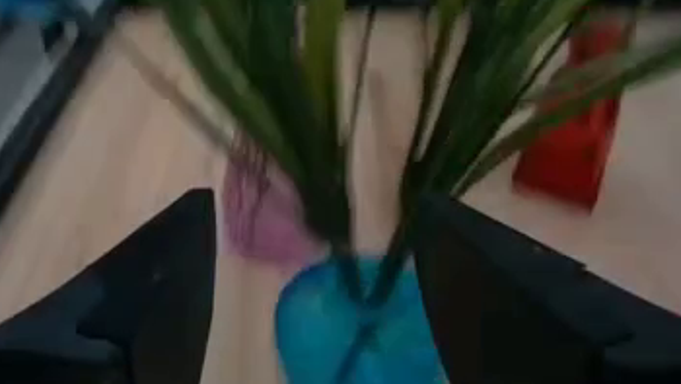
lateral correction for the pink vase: left
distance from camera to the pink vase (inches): 14.4
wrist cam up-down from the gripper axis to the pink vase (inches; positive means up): -5.3
